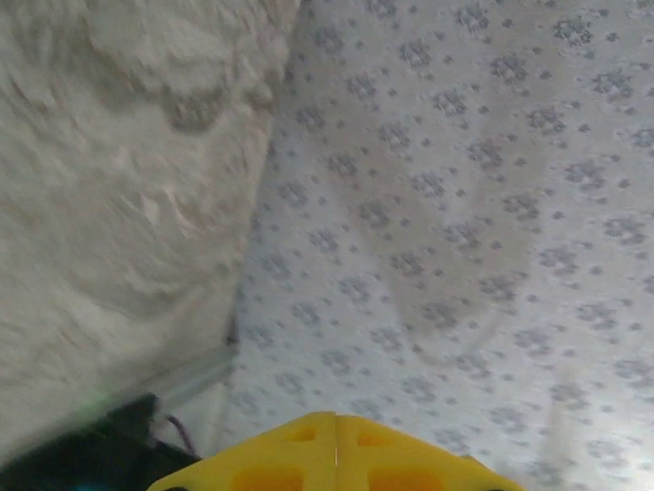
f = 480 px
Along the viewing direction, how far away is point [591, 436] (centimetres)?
62.9

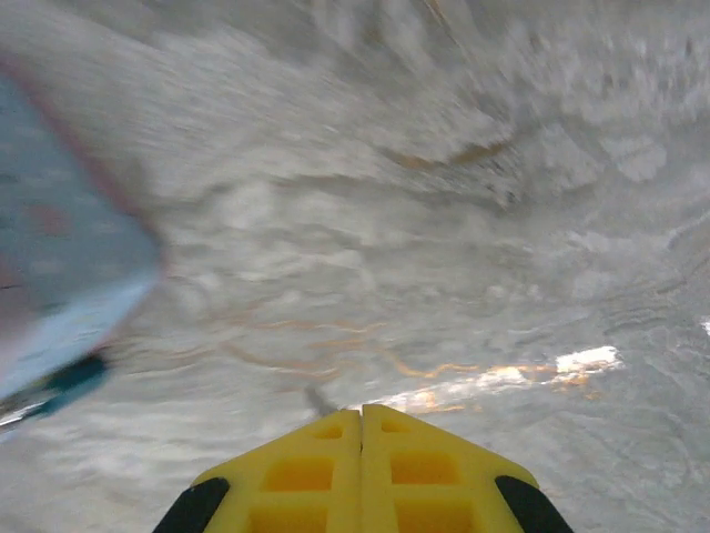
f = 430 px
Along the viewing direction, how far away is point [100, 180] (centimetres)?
17.2

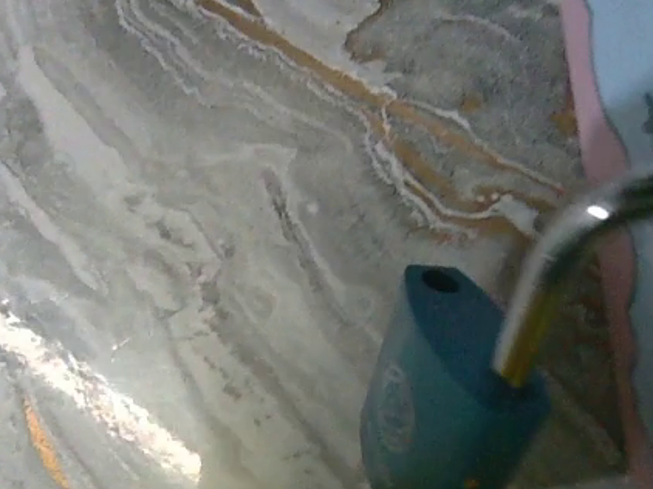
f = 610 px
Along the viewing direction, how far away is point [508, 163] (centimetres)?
9.3

